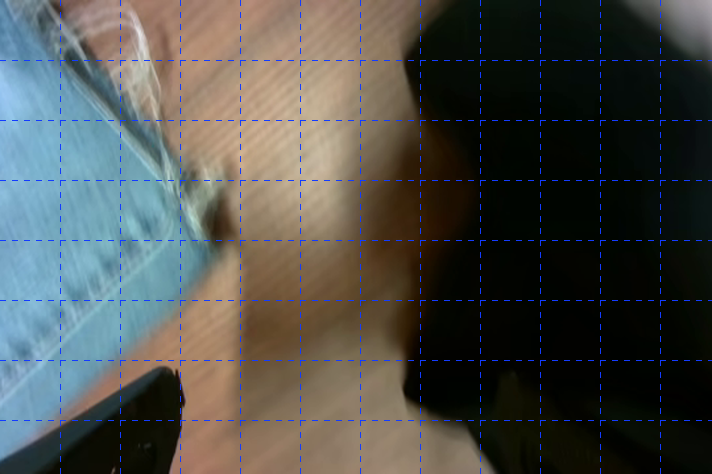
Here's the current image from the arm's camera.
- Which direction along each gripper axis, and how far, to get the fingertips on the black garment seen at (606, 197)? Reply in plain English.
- The end effector reaches the black garment seen at (606, 197) with its fingertips after moving 7.4cm to the right, 3.2cm up and 4.0cm forward.
